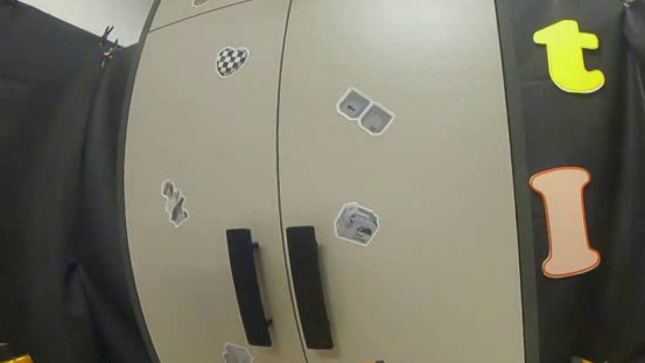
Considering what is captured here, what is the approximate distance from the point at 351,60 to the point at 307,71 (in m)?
0.052

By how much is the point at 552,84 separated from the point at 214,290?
0.904 m

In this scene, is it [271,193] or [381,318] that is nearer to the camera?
[381,318]

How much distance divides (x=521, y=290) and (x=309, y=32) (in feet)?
1.307

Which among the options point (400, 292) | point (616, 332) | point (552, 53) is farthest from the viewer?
point (552, 53)

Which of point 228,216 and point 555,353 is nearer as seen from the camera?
point 228,216

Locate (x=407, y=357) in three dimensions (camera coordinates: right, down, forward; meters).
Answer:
(0.074, 0.205, 0.344)

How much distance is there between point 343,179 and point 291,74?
0.153 m

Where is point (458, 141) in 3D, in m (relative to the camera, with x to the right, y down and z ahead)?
(0.130, -0.045, 0.344)

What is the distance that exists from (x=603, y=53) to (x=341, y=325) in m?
1.017

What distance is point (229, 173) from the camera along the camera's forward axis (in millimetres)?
428

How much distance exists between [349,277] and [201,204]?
0.662ft

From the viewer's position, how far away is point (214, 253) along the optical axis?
1.395 feet

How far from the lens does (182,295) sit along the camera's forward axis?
43.9cm

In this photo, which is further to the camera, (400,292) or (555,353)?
(555,353)

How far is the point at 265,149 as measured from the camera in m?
0.416

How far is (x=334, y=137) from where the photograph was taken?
39.0cm

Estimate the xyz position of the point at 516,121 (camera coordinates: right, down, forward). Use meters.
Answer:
(0.181, -0.069, 0.323)

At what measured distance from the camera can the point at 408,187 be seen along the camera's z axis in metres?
0.357

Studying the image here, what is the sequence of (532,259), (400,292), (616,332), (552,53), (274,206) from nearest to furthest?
(532,259), (400,292), (274,206), (616,332), (552,53)

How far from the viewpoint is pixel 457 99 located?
34.9 centimetres

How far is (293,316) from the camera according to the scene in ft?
1.266

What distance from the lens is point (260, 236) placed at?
0.407m
